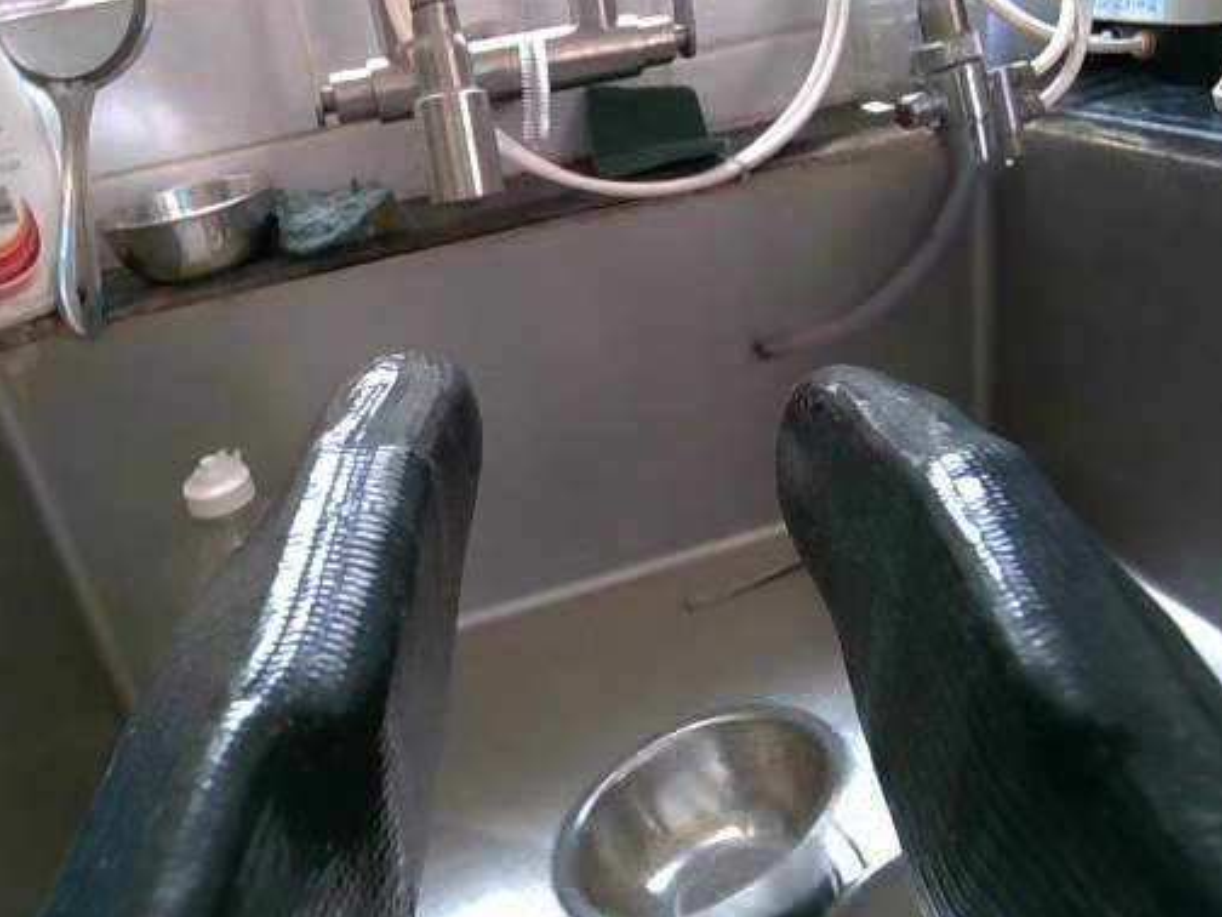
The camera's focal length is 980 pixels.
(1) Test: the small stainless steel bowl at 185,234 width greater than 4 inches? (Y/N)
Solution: N
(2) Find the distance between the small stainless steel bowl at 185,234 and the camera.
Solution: roughly 18.0 inches
